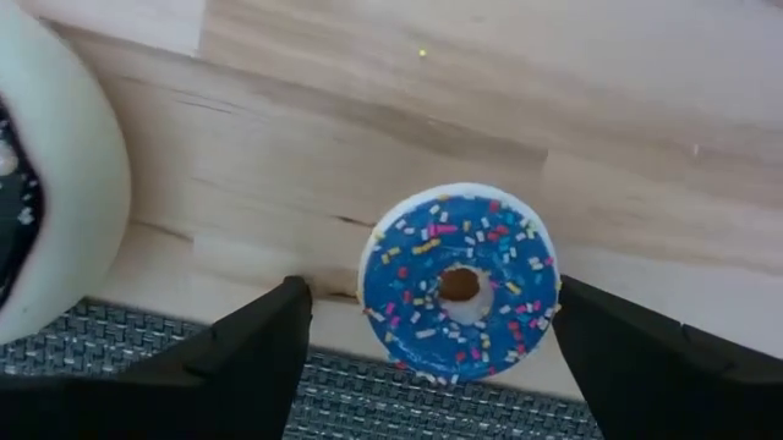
> how far left right up down to get on the blue sprinkle donut at x=461, y=284
6 millimetres right and 8 millimetres up, roughly.
